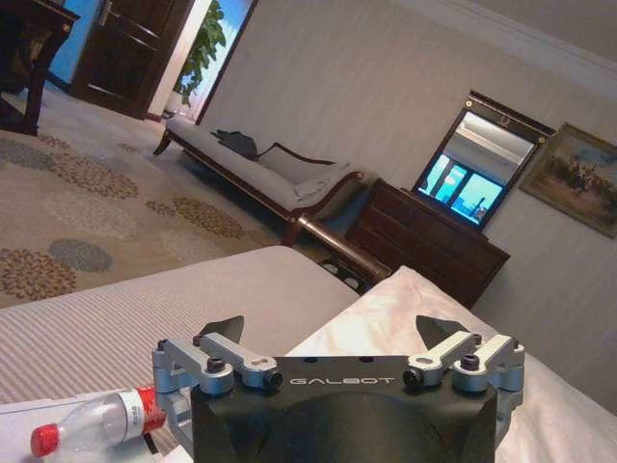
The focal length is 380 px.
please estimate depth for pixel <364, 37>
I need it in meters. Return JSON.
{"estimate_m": 3.447}
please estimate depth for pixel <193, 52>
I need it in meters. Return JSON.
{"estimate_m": 4.872}
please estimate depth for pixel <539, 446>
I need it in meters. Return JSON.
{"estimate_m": 0.748}
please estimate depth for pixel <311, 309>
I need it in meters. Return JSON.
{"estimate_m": 1.214}
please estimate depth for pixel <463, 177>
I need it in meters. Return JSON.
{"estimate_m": 3.223}
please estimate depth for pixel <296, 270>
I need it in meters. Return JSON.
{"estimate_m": 1.450}
